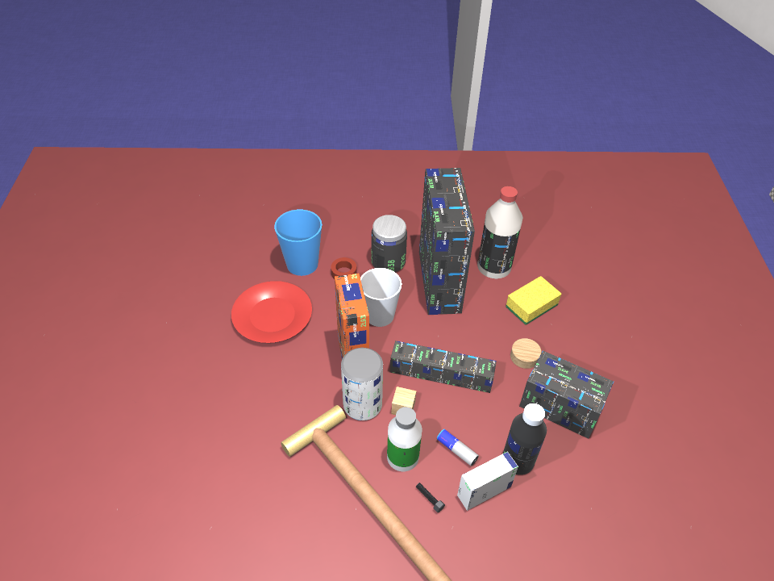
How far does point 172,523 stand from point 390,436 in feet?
1.148

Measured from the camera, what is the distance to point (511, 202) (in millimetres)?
1234

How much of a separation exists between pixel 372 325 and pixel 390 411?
0.186 m

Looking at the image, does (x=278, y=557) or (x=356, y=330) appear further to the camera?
(x=356, y=330)

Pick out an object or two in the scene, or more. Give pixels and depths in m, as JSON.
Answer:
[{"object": "battery", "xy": [457, 447], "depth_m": 1.082}, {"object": "hammer", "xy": [363, 489], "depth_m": 1.027}]

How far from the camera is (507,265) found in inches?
52.39

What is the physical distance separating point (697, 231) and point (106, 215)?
126.5 centimetres

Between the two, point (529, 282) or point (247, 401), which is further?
point (529, 282)

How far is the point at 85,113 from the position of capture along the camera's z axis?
2.996 m

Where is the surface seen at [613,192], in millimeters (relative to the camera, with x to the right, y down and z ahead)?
(512, -221, 1534)

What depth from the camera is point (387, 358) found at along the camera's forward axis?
1219mm

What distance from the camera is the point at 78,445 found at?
109.4cm

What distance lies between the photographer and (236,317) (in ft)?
4.128

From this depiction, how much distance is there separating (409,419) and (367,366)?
4.48 inches

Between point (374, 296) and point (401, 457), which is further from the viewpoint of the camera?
point (374, 296)

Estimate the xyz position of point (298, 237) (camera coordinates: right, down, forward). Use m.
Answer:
(-0.176, -0.106, 1.358)

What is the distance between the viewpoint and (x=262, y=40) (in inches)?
135.41

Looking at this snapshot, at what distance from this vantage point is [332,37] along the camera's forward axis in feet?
11.396
